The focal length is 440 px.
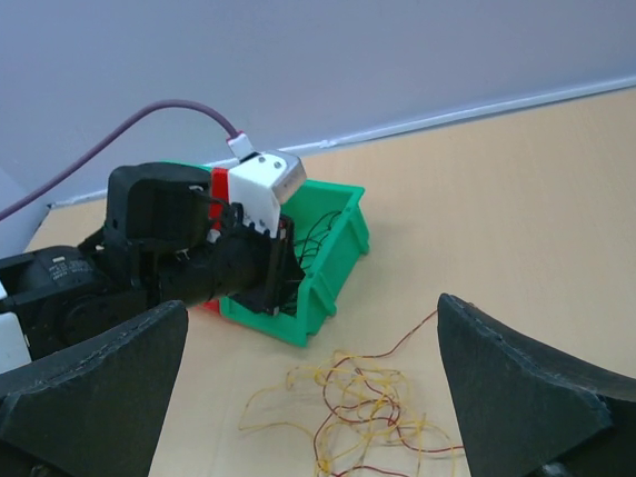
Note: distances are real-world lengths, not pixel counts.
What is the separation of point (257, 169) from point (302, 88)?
0.312 meters

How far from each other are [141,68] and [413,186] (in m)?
0.429

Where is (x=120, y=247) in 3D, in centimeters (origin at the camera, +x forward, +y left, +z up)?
(31.0, 13.9, -0.6)

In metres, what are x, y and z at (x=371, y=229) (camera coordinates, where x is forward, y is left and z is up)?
(0.554, -0.068, 0.011)

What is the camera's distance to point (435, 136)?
627mm

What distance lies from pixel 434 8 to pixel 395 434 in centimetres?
49.1

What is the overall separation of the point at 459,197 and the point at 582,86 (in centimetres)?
25.1

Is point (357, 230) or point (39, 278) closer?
point (39, 278)

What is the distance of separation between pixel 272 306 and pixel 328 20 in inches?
14.90

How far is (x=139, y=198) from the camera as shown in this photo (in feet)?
1.003

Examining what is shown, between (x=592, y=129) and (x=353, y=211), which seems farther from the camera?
(x=592, y=129)

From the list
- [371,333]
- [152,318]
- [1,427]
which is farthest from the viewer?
[371,333]

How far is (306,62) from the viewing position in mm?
618

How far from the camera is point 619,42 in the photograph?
21.69 inches

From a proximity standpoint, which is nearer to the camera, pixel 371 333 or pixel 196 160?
pixel 371 333

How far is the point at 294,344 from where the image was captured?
483 millimetres

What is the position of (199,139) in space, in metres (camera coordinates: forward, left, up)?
(0.745, 0.199, 0.166)

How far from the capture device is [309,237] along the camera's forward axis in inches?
22.16

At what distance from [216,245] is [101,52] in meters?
0.440

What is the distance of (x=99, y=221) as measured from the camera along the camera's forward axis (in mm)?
788

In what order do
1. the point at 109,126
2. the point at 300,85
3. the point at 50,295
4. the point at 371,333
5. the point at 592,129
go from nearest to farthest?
the point at 50,295
the point at 371,333
the point at 592,129
the point at 300,85
the point at 109,126

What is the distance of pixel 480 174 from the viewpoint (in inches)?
21.69

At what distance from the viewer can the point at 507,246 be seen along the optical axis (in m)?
0.470
